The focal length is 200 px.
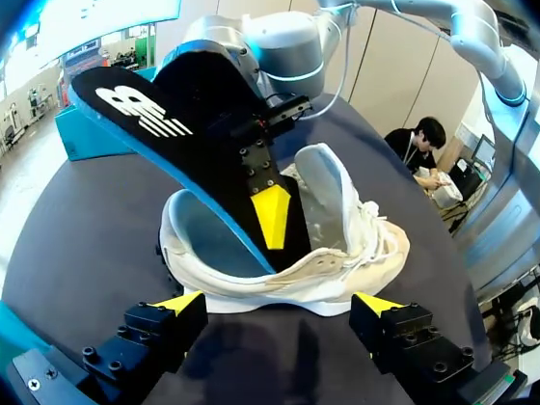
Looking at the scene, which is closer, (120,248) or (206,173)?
(206,173)

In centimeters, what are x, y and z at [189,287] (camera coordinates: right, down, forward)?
(-7.2, 7.4, 15.9)

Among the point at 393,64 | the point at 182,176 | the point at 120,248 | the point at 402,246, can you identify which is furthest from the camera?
the point at 393,64

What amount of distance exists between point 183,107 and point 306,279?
0.532ft

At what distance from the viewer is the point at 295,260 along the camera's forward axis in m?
0.142

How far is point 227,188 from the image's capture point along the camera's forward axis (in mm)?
112

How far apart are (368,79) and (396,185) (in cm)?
195.0

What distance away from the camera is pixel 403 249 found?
199 mm

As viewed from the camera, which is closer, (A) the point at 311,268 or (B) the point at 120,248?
(A) the point at 311,268

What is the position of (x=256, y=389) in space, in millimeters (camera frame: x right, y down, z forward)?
(-17, 179, 135)

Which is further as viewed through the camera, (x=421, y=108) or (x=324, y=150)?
(x=421, y=108)

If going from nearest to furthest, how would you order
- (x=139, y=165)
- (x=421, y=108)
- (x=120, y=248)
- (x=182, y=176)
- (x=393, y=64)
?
(x=182, y=176), (x=120, y=248), (x=139, y=165), (x=393, y=64), (x=421, y=108)

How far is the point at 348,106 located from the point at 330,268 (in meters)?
0.863

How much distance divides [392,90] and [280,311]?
2.431 m

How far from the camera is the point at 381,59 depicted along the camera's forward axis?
1479 millimetres

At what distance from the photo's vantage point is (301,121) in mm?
559

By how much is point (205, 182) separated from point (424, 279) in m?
0.339

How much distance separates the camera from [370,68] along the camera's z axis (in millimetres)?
1593

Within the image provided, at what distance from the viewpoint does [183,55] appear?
9.8cm

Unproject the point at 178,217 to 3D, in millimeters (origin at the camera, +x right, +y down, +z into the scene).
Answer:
(-64, 10, 133)

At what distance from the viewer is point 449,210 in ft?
5.436

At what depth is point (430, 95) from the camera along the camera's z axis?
1.590 meters

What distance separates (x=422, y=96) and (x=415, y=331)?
266.5 cm
